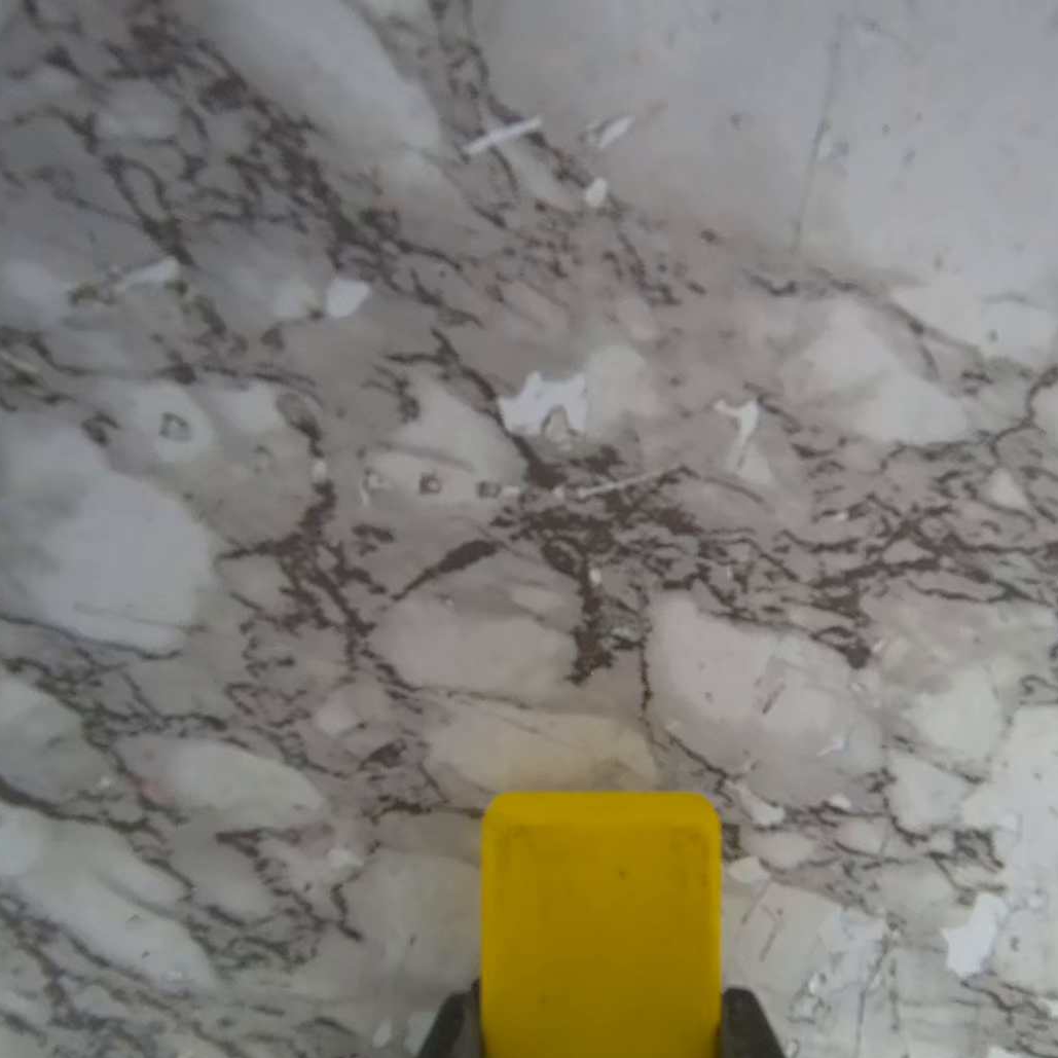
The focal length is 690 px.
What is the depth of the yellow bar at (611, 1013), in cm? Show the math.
True size ≈ 2.9 cm
Opposite edges: (481, 1013), (718, 1013)
Apparent size = 718 − 481 = 237 px
Distance = focal length × true size / apparent size = 690 × 2.9 / 237 = 8.4 cm
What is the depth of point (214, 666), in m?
0.094
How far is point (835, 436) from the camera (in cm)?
10.4
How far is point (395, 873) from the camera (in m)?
0.098
